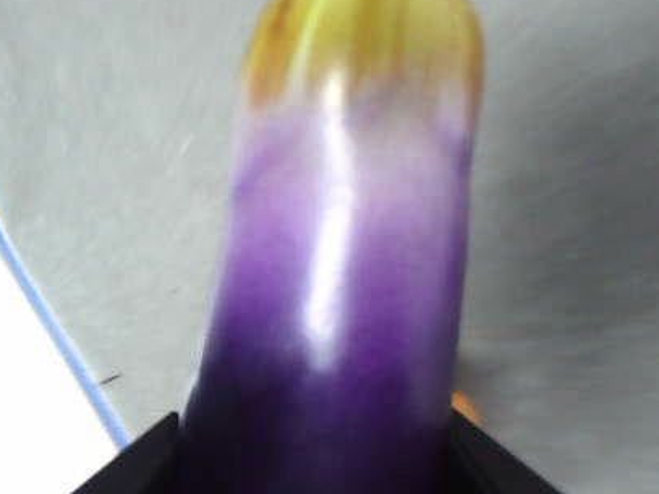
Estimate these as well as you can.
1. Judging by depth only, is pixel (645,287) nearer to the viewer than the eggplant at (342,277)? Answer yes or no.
No.
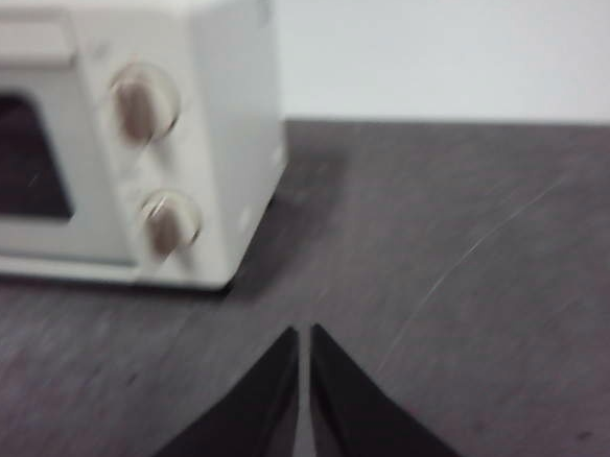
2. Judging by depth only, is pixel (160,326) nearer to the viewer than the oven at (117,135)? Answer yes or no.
No.
